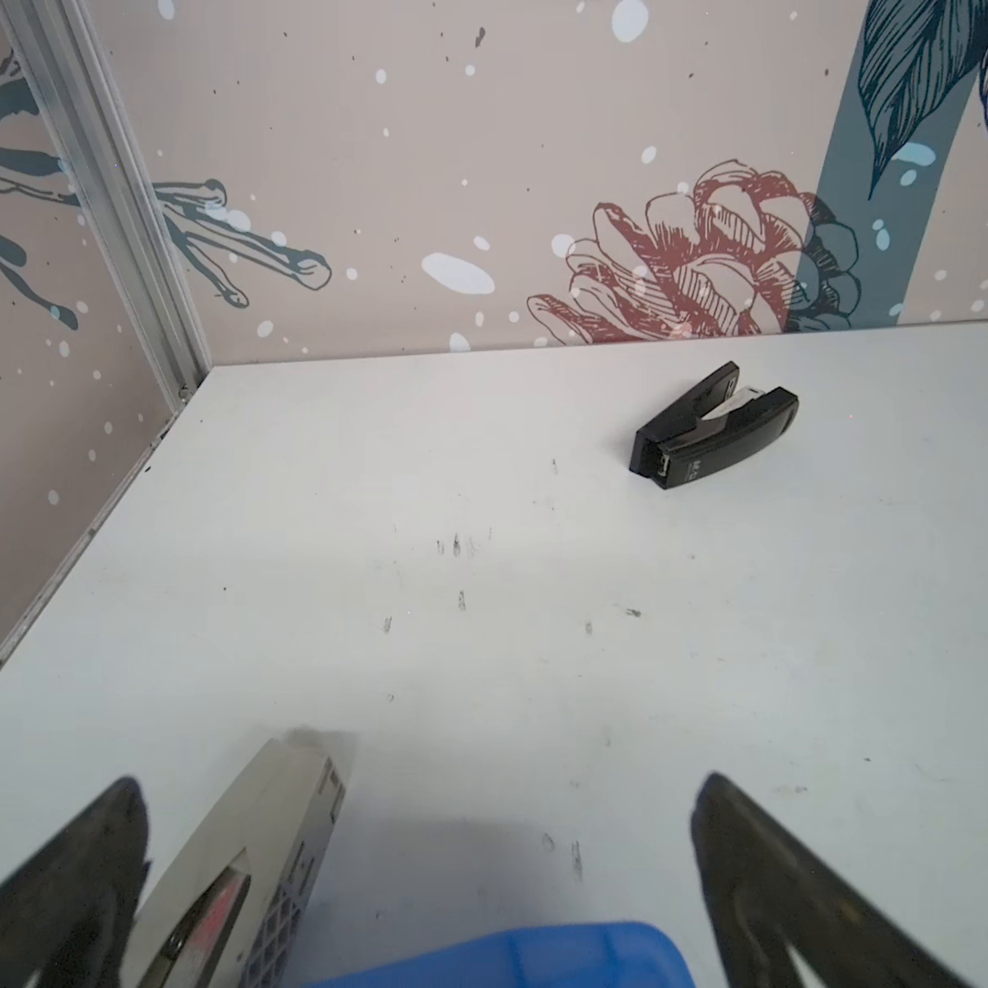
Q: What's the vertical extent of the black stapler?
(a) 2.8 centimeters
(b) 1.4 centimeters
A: (a)
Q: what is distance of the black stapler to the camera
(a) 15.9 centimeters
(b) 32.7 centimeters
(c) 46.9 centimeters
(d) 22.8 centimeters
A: (b)
